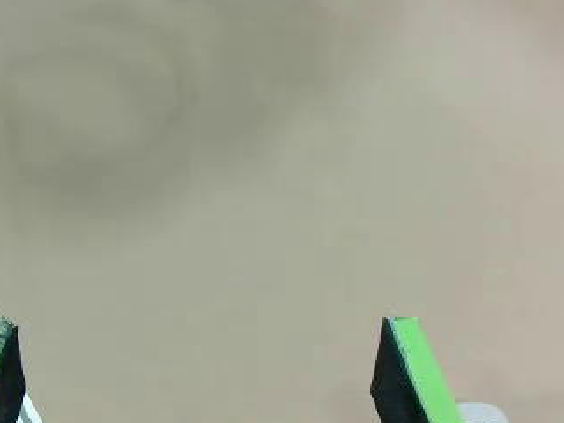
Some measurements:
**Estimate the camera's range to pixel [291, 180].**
That's 45.5 centimetres.

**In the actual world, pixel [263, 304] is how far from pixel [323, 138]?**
About 12.8 centimetres.

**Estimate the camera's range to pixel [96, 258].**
Pixel [96, 258] sits about 42.4 centimetres away.

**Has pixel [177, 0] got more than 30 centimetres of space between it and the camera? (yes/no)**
Yes

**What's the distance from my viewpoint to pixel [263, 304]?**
It's about 43.1 centimetres away.

